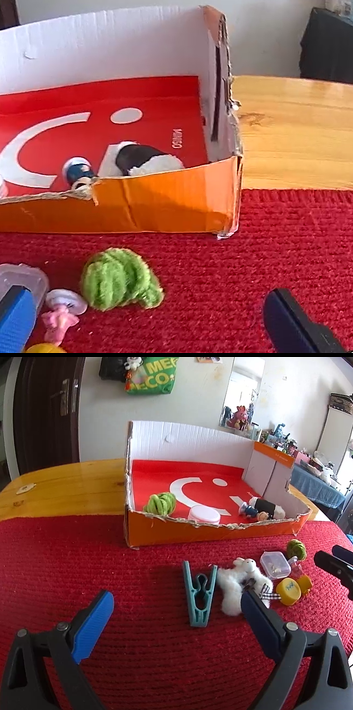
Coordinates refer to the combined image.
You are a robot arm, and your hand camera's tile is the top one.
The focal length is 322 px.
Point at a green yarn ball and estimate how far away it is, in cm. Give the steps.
Location: (119, 280)
Endpoints: (80, 281), (156, 277)
Size in pixels = sqrt((156 - 80)**2 + (281 - 277)**2) = 76 px
Actual size ~ 3.7 cm
Distance = focal length * actual size / size in pixels = 322 * 3.7 / 76 = 15.7 cm
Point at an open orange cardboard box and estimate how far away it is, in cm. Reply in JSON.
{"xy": [150, 215], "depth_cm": 17.6}
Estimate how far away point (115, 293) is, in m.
0.143
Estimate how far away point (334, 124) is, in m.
0.301
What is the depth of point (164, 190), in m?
0.156
